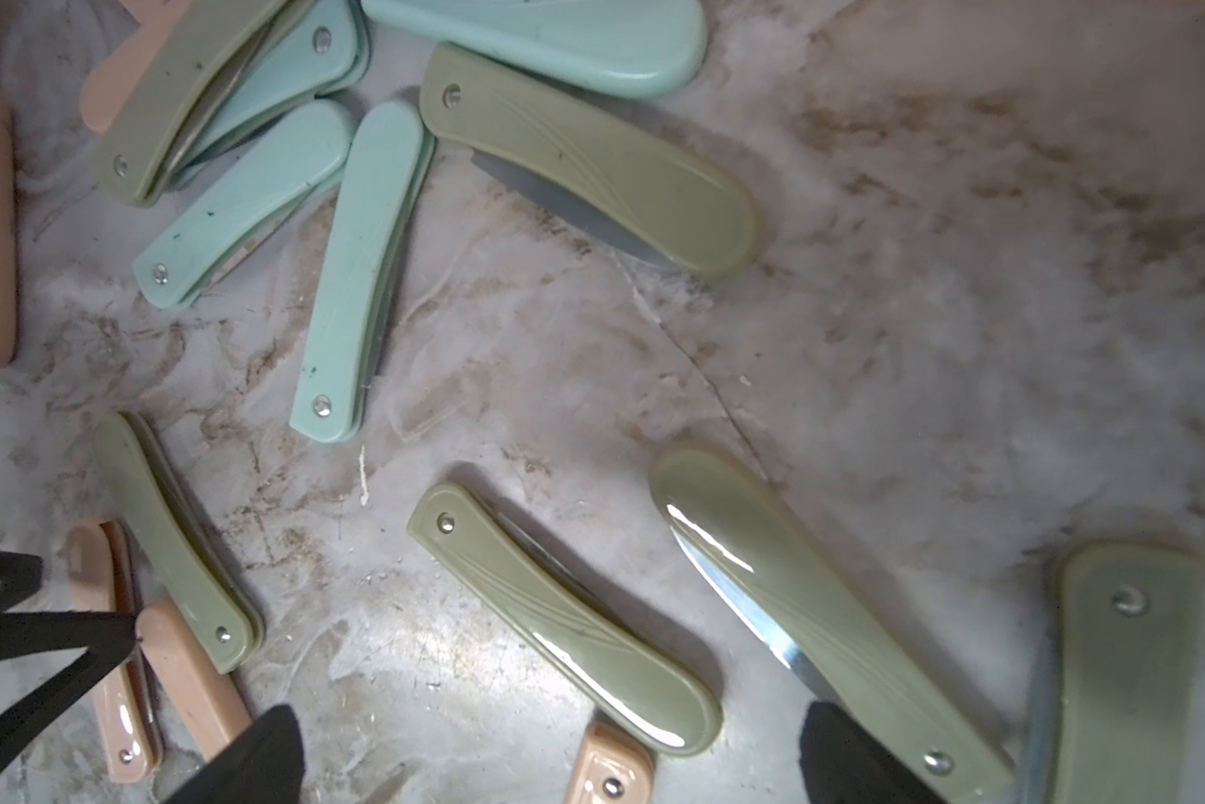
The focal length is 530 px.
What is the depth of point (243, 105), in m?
0.161
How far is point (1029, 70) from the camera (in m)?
0.111
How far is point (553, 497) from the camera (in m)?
0.152
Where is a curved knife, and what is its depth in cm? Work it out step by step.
Location: (652, 698)
Edges: (418, 505), (710, 744)
Span in the image = √((710 − 418)² + (744 − 505)²) = 377 px
True span ≈ 9.8 cm
Depth = focal length × true span / span in the image = 530 × 9.8 / 377 = 13.8 cm
